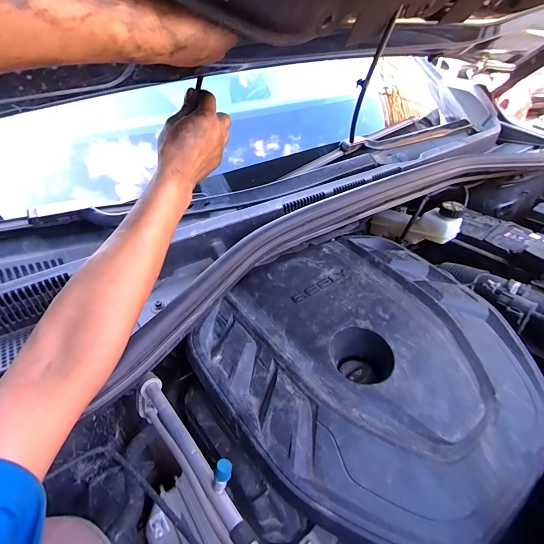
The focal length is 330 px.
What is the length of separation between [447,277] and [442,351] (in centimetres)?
19.9

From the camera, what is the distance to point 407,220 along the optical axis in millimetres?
832

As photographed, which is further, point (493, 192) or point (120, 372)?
point (493, 192)

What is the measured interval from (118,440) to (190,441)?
20.3 centimetres

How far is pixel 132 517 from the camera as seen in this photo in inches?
15.45

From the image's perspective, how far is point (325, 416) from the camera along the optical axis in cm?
43.4

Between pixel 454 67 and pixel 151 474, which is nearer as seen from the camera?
pixel 151 474

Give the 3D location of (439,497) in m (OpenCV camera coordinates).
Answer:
(0.196, 0.265, 0.389)

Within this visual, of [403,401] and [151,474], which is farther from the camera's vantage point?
[151,474]

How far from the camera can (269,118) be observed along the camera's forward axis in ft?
5.103

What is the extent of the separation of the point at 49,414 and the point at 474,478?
46.8 centimetres

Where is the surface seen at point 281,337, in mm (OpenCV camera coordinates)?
(14, 105, 520)

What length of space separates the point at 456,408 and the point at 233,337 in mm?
329

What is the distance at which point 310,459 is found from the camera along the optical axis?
404mm

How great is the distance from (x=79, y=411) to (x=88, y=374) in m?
0.031

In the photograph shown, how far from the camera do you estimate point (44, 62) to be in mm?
194

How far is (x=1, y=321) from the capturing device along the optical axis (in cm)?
37.3

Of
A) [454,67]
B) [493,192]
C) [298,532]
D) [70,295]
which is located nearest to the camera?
[70,295]

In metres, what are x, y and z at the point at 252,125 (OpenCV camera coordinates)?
(-0.097, -0.711, 1.582)

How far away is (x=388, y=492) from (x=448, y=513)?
7.4cm

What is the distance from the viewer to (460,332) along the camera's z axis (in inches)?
21.60

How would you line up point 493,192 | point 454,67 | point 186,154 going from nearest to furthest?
point 186,154, point 493,192, point 454,67

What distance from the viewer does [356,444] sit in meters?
0.414
